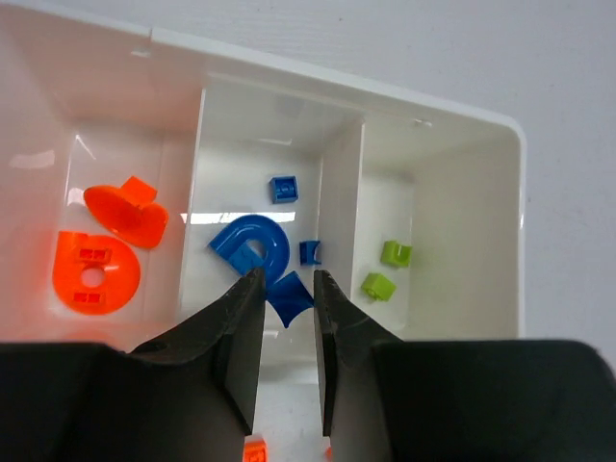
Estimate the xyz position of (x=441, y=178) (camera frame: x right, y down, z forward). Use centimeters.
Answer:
(9.1, -4.0, 26.2)

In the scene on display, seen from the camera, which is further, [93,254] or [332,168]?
[332,168]

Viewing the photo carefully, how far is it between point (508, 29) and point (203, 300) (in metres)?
0.35

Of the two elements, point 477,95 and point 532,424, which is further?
point 477,95

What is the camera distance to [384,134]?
22.5 centimetres

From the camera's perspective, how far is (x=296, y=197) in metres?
0.25

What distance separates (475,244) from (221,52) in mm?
176

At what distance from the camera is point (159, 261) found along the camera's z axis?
23.1 centimetres

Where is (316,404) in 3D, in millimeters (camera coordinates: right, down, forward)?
(4, 115, 257)

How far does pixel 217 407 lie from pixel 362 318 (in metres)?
0.04

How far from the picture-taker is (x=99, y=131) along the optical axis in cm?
22.7

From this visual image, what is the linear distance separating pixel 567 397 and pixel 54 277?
24.6cm

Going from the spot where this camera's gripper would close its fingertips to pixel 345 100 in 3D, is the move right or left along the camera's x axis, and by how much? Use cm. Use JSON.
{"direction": "right", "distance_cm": 2.4}

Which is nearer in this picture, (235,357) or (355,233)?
(235,357)

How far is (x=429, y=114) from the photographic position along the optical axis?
7.87 inches

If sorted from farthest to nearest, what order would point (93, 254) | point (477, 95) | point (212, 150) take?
point (477, 95)
point (212, 150)
point (93, 254)

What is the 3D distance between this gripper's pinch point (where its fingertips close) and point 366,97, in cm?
10.0

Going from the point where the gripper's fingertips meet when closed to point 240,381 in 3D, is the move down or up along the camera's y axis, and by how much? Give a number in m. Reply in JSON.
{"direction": "down", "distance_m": 0.019}

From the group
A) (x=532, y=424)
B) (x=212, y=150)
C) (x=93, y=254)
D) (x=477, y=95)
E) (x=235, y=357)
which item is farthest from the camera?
(x=477, y=95)

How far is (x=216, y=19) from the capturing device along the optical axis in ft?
0.85

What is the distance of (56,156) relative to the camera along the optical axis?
210 mm

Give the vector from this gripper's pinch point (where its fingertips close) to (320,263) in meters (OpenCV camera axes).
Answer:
(0.012, 0.001, 0.098)

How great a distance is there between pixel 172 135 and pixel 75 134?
0.182 feet

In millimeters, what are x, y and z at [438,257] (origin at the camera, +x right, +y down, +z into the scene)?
(88, 14, 259)

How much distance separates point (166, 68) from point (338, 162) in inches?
4.25

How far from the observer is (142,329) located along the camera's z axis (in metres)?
0.23

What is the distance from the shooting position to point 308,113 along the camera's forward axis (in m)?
0.20
